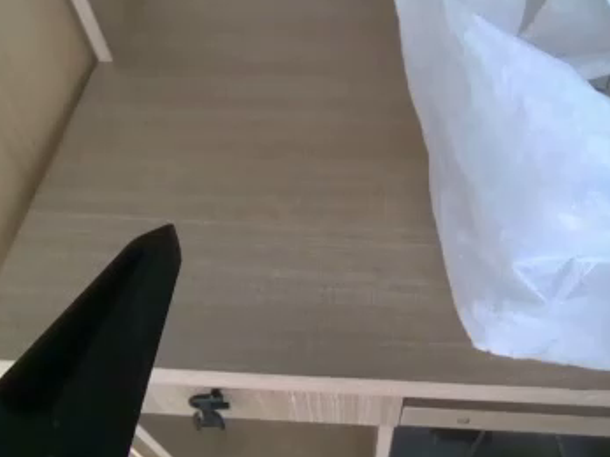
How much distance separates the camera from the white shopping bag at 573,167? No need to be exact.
28 cm
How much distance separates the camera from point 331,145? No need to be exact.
53 cm
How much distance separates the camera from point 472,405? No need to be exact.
48 cm
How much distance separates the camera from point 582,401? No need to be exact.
39 cm
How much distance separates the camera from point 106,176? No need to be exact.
52 cm
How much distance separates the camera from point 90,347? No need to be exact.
9 cm
